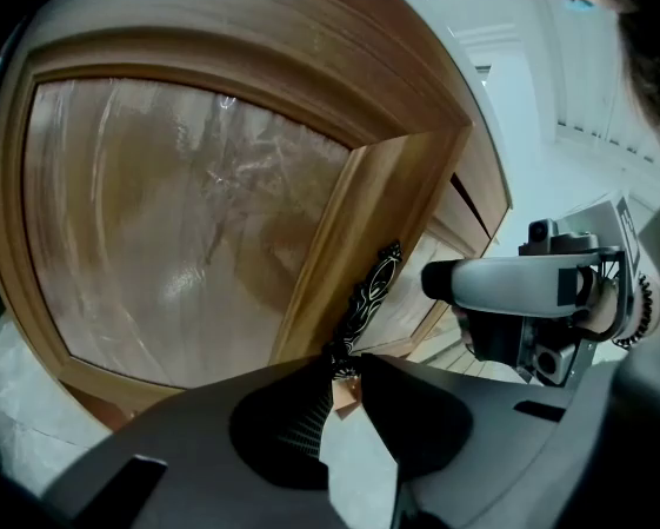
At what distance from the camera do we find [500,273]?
62 mm

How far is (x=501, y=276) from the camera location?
0.202 ft

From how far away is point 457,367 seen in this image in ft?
2.575

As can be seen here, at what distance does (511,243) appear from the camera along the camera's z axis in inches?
56.08
